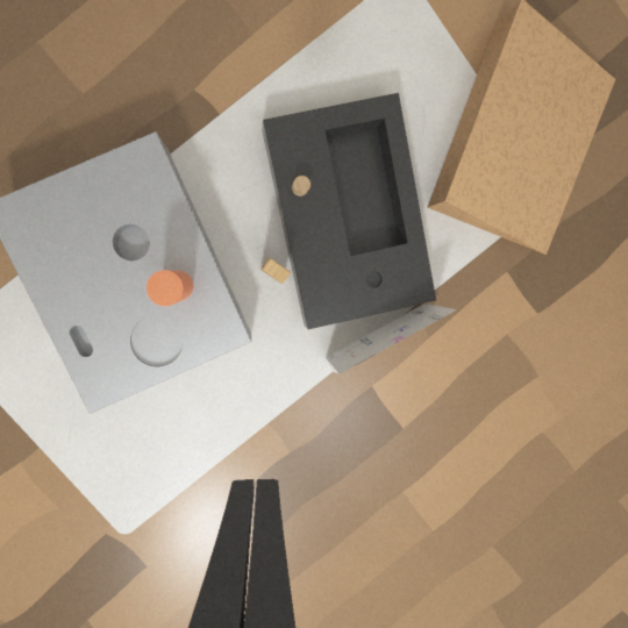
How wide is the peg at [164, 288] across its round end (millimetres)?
approx. 21 mm
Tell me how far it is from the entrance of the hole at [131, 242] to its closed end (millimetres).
approx. 12 mm
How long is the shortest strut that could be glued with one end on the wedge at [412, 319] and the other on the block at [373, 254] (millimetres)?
approx. 4 mm
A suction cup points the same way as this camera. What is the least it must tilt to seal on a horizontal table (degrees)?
approx. 10 degrees
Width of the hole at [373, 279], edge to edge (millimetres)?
approx. 12 mm
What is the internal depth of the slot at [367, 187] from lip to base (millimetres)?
approx. 20 mm
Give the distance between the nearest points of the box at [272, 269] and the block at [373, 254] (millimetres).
approx. 6 mm
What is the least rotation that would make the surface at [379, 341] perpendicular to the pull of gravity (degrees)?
approx. 90 degrees
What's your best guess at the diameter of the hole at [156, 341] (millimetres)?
approx. 36 mm
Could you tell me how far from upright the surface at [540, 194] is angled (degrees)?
approx. 72 degrees
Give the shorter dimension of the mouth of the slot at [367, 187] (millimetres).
approx. 44 mm
